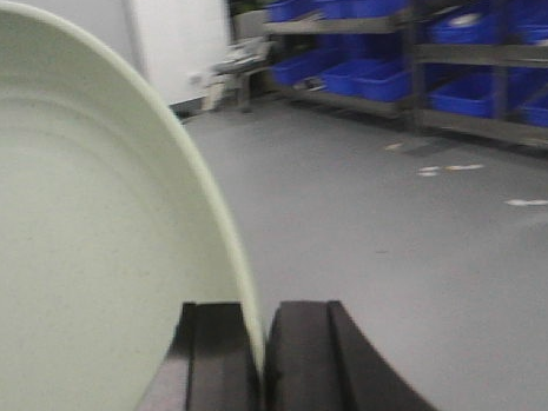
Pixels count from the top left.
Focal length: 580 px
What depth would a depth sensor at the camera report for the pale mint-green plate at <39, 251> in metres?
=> 0.2 m
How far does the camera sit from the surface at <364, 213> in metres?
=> 2.7 m
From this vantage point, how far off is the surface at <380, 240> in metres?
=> 2.5 m
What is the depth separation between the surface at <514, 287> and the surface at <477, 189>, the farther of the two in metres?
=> 0.8 m
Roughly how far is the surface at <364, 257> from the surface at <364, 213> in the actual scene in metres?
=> 0.4 m
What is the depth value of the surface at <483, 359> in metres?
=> 1.7 m
